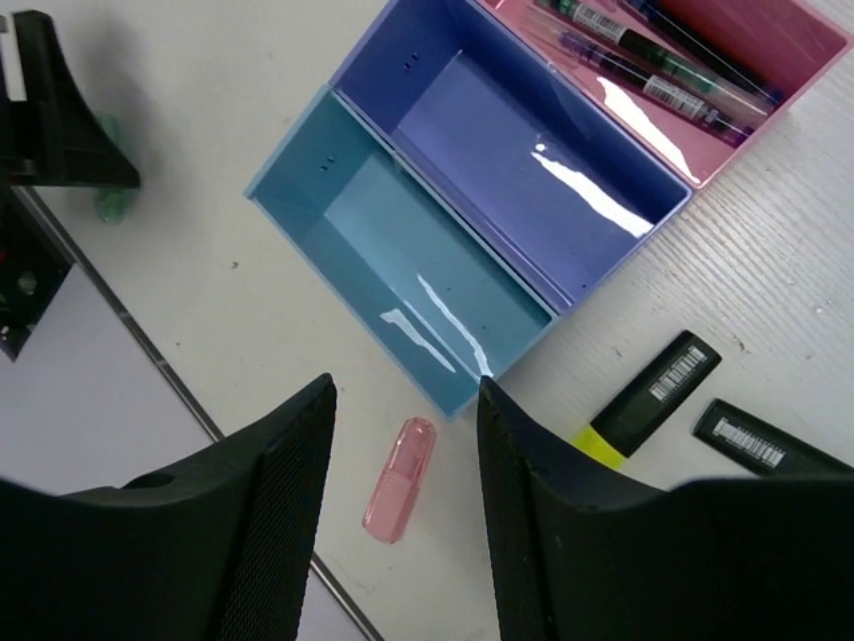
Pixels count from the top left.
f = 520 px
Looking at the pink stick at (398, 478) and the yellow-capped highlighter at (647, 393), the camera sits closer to the yellow-capped highlighter.
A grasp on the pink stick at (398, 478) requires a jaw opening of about 3 centimetres.
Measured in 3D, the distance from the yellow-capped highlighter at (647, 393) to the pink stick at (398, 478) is 16 centimetres.
